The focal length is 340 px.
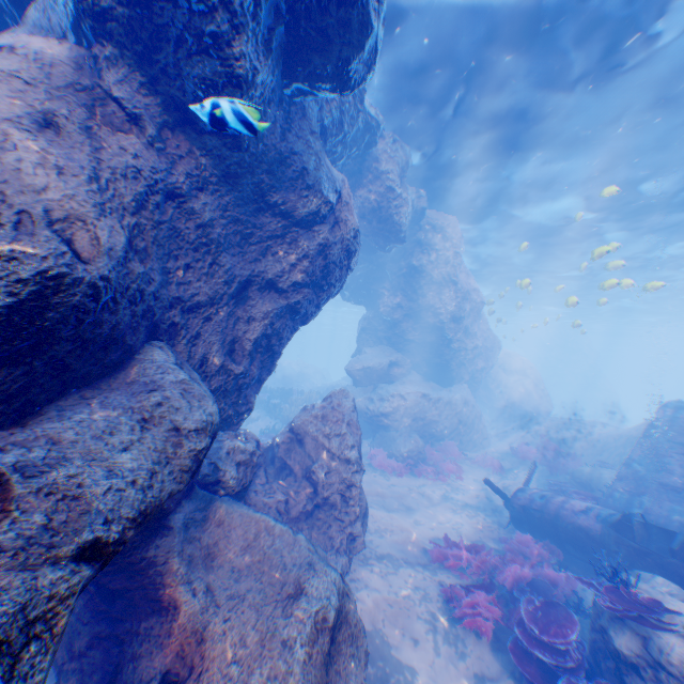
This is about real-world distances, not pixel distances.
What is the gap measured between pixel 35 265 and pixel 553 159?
1617 cm

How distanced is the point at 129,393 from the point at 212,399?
43.2 inches

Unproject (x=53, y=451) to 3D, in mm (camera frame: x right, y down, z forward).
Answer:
(-2332, 887, 2770)

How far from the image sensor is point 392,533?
10227 mm

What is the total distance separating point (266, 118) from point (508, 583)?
36.1 feet

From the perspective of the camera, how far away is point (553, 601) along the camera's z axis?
267 inches

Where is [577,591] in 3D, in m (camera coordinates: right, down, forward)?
(5.63, 5.96, 8.16)

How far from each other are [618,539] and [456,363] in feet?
40.1

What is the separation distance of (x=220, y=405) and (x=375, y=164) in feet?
33.5

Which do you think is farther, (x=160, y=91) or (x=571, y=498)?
(x=571, y=498)

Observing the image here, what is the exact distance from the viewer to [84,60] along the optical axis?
4395mm

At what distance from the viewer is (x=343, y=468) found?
27.0 feet

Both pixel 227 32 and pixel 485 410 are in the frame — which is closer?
pixel 227 32

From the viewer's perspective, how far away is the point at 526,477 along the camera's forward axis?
39.9ft

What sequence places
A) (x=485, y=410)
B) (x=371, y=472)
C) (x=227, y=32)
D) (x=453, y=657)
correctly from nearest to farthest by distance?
1. (x=227, y=32)
2. (x=453, y=657)
3. (x=371, y=472)
4. (x=485, y=410)

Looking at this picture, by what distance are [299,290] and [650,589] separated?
8.50 m

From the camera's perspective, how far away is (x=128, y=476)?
2.99 m

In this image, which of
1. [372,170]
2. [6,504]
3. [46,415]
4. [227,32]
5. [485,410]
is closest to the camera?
[6,504]

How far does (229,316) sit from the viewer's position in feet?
20.8

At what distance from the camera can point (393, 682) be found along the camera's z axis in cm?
589

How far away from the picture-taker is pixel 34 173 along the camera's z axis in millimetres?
3271

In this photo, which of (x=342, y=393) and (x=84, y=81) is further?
(x=342, y=393)

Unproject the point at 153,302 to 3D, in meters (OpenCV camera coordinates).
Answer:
(-2.54, -0.52, 4.60)
